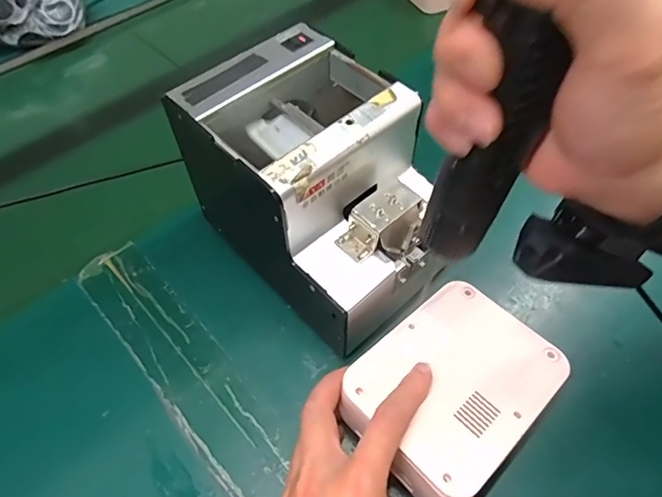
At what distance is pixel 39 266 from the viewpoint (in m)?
0.567

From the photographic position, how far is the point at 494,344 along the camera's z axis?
1.036 feet

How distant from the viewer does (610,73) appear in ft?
0.481

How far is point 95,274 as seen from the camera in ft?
1.349

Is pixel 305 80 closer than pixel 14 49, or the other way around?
pixel 305 80

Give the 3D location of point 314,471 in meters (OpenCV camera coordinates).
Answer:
(-0.009, 0.117, 0.247)

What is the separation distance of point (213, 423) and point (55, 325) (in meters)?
0.161

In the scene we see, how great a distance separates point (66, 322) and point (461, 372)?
31.2 centimetres

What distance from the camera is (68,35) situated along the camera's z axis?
0.651m

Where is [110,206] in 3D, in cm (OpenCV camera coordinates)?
(-28.9, -5.5, 61.9)

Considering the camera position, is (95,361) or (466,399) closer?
(466,399)

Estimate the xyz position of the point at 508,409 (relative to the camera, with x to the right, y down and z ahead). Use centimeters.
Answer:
(10.7, 9.7, 28.4)

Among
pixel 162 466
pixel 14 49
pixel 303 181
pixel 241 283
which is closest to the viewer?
pixel 303 181

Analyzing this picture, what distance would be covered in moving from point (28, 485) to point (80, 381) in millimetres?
73

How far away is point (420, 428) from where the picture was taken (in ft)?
0.895

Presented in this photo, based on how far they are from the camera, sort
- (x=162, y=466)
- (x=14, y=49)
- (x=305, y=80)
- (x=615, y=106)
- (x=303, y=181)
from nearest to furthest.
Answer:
(x=615, y=106)
(x=303, y=181)
(x=162, y=466)
(x=305, y=80)
(x=14, y=49)

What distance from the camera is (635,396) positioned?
344 millimetres

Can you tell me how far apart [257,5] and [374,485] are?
0.844 meters

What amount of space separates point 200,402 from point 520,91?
0.292 m

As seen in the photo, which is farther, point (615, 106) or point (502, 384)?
point (502, 384)

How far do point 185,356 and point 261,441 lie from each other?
0.090 m

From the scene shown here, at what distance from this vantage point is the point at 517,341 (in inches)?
12.50

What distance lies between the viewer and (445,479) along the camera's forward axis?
0.843 ft
